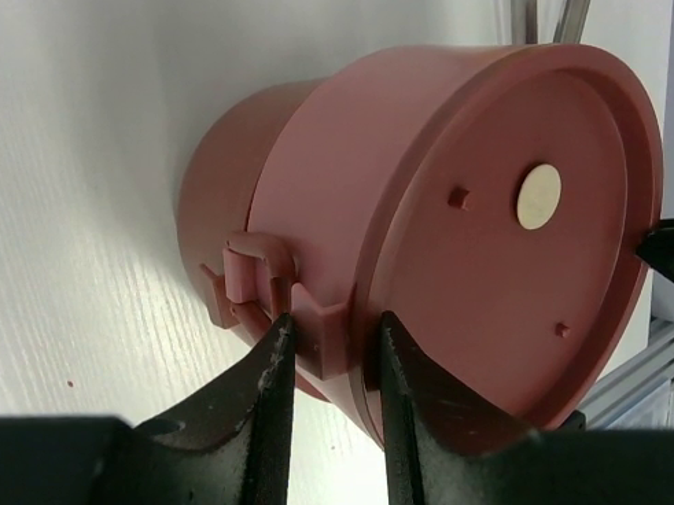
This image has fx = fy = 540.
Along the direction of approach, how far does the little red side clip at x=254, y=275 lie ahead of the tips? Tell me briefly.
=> 1.7 cm in the pointing direction.
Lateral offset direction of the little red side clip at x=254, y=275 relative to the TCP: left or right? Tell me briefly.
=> Left, as far as I can tell.
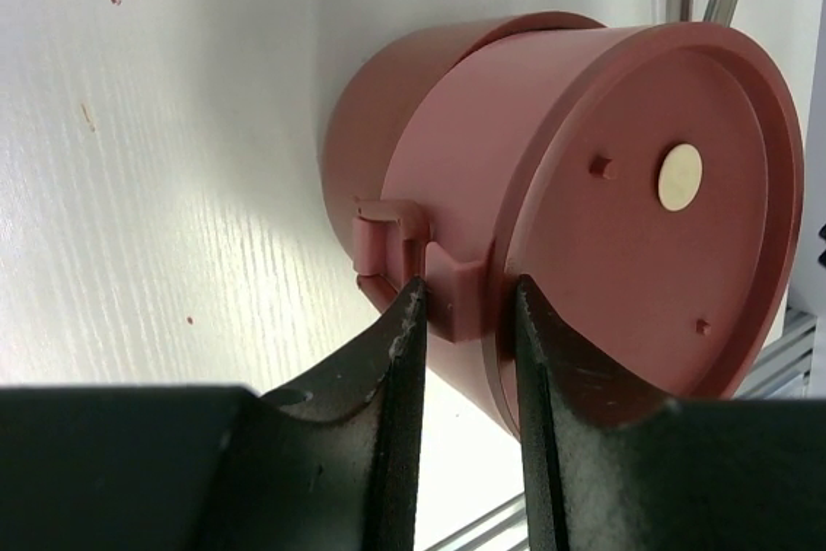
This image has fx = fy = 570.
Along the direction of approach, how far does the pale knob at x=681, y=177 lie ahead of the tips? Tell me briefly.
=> 4.0 cm in the pointing direction.
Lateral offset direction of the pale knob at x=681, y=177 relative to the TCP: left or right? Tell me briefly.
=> Right, as far as I can tell.
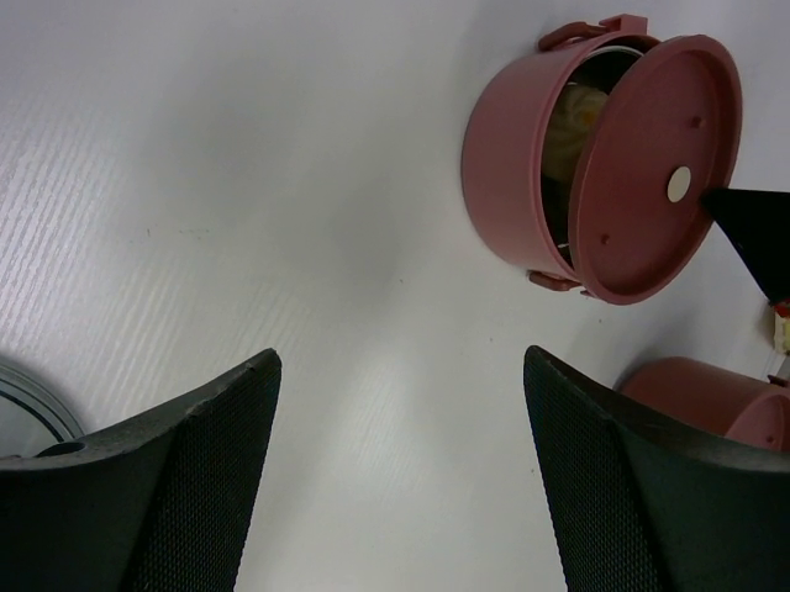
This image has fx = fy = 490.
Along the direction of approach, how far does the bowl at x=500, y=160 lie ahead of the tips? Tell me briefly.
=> 14.8 cm in the pointing direction.
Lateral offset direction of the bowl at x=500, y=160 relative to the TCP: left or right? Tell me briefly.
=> Right, as far as I can tell.
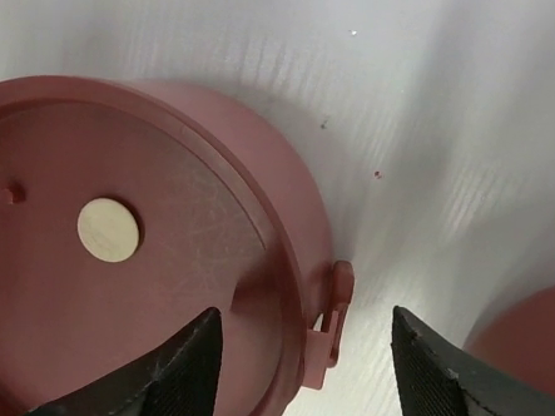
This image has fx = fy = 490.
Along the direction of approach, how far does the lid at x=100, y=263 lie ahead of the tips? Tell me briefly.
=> 2.1 cm in the pointing direction.
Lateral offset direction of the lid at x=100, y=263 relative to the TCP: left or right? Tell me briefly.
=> Left, as far as I can tell.
